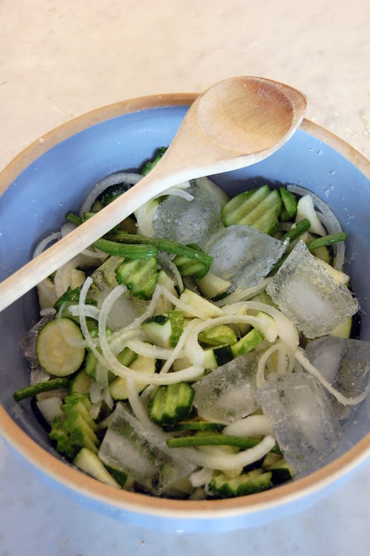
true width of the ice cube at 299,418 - 4.1 cm
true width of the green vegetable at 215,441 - 0.8 cm
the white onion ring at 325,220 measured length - 7.3 cm
